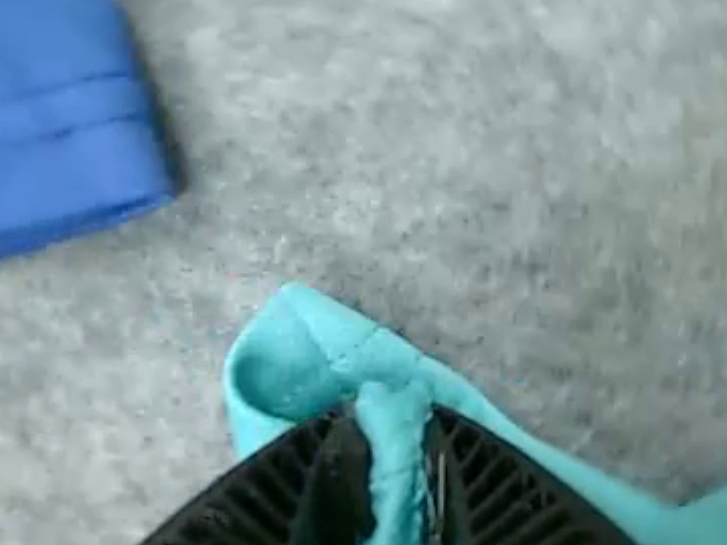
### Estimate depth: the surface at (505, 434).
It's roughly 13.2 centimetres from the lens.

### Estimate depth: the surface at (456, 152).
It's roughly 13.0 centimetres from the lens.

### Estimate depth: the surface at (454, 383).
It's roughly 13.1 centimetres from the lens.

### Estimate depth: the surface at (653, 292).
It's roughly 13.2 centimetres from the lens.

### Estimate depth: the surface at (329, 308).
It's roughly 13.0 centimetres from the lens.

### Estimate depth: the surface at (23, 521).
It's roughly 13.9 centimetres from the lens.

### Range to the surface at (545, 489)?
I'd estimate 10.6 centimetres.

